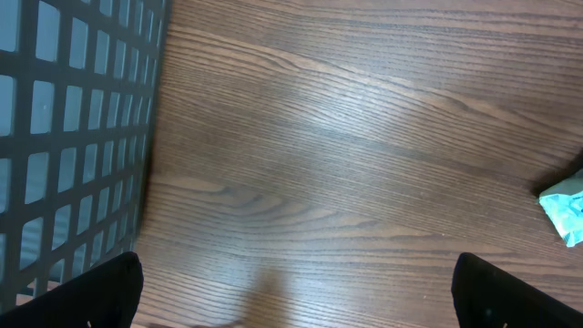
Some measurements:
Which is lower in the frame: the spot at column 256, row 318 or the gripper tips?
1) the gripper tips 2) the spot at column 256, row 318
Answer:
2
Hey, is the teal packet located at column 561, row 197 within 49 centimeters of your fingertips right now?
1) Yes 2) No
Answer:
1
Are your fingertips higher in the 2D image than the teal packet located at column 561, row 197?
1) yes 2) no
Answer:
2
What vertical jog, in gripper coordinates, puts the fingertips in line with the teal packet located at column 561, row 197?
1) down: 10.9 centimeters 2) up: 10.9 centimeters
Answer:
1
